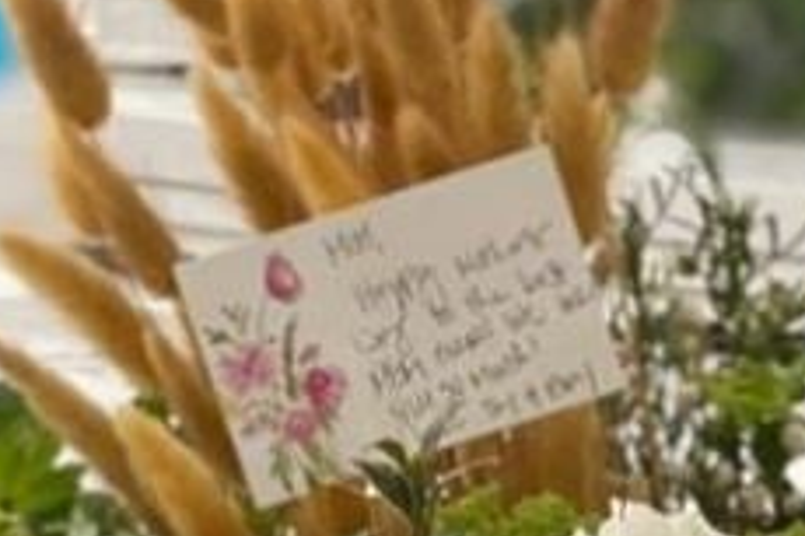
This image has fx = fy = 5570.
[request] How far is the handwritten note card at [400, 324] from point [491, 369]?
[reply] Approx. 0.02m
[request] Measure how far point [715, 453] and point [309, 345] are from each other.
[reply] Approx. 0.11m
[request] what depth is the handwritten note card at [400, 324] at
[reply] Approx. 1.23m
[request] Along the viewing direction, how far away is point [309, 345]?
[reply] Approx. 1.23m
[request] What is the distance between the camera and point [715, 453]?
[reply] Approx. 1.29m
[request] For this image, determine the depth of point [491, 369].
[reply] Approx. 1.24m
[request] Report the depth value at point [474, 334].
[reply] Approx. 1.23m
